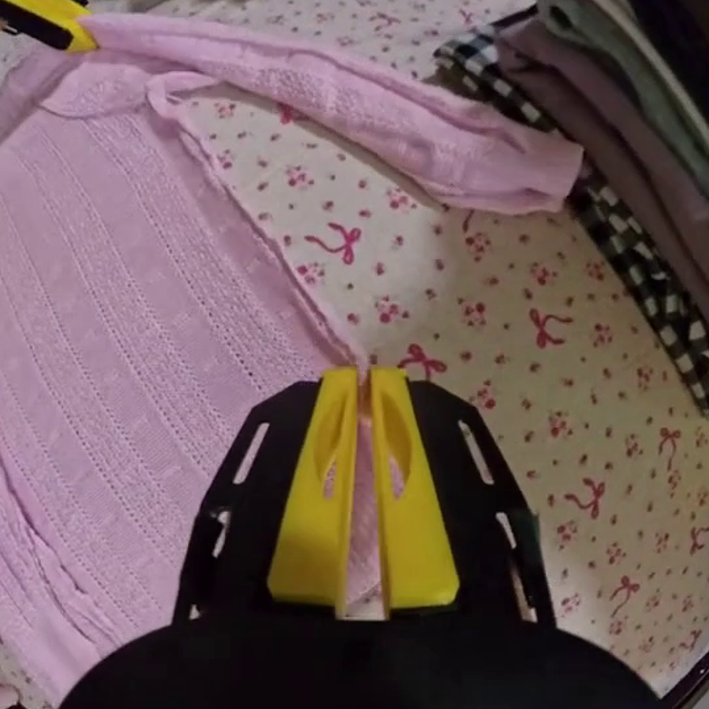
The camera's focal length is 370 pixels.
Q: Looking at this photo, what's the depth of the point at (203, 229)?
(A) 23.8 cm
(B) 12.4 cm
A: A
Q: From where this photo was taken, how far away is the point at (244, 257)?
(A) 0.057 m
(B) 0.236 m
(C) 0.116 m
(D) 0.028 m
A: B
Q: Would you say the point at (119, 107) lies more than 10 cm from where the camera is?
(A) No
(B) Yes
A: B
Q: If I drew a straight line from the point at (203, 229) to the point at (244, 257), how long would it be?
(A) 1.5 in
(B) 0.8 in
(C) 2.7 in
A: A
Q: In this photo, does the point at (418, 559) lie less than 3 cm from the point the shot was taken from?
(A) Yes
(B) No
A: B
